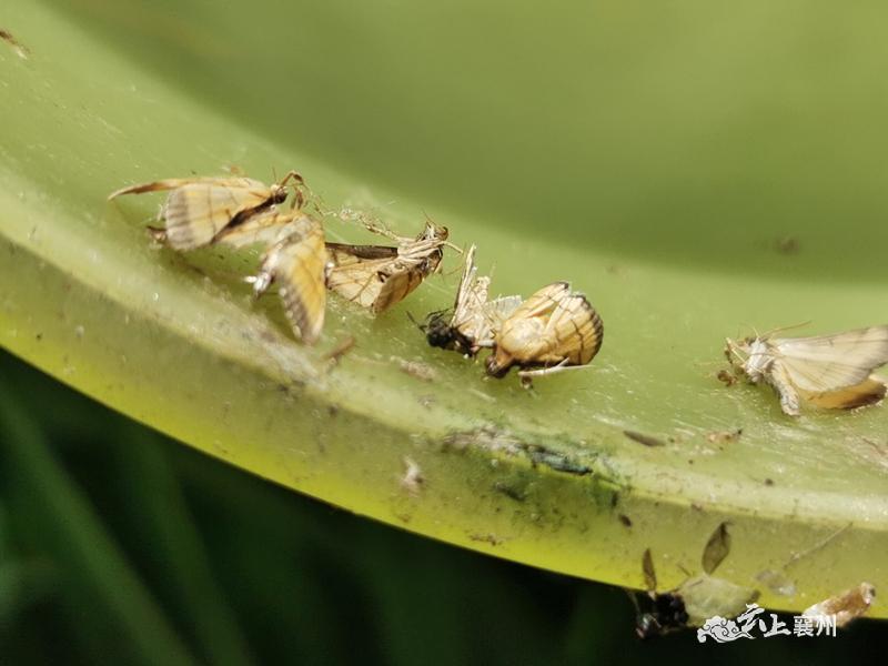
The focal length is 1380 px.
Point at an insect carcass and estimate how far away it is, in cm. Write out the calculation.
Location: (210, 204)
Edges: (108, 198), (299, 191)
Span in pixels = √((299 - 108)² + (198 - 191)²) = 191 px
Real span ≈ 1.1 cm
Depth = focal length × real span / span in pixels = 1380 × 1.1 / 191 = 7.9 cm
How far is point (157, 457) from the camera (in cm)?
10.3
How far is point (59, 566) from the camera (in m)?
0.10
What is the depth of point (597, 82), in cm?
11.1
